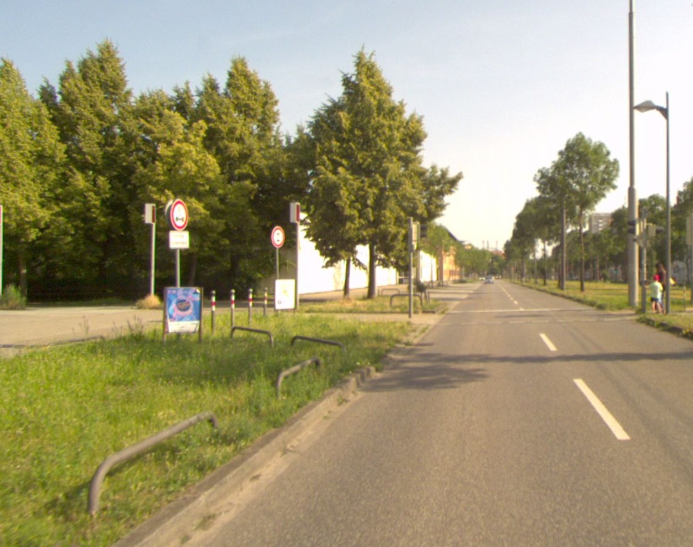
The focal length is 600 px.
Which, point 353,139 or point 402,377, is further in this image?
point 353,139

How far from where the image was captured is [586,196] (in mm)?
31688

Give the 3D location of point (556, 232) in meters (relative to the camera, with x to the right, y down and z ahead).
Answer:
(17.49, -3.36, 46.49)

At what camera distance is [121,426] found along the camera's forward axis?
6.60 metres

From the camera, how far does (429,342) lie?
1412 centimetres

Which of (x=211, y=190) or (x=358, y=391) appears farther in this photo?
(x=211, y=190)

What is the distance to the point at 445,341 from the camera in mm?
14181

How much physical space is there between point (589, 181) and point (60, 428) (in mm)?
30710

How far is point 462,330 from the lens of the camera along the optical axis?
16.3 metres

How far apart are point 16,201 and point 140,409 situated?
72.9 ft

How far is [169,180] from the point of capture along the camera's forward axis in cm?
2761

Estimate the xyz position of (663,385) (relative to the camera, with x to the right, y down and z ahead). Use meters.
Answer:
(4.44, 1.58, 7.56)

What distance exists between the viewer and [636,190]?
65.6ft

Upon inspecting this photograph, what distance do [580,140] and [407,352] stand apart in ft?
84.7

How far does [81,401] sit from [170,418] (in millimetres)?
1540

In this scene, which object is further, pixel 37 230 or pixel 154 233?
pixel 37 230

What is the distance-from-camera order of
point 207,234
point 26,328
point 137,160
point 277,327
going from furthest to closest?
point 137,160, point 207,234, point 26,328, point 277,327

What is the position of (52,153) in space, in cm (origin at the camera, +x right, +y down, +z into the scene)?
(-1208, -525, 3008)

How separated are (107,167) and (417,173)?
14747mm

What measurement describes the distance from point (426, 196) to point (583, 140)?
10.8m

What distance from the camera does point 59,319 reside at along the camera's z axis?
2168cm

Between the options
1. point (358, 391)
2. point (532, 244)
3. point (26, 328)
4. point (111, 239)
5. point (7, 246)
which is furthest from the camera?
point (532, 244)

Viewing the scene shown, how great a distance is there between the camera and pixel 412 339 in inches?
578
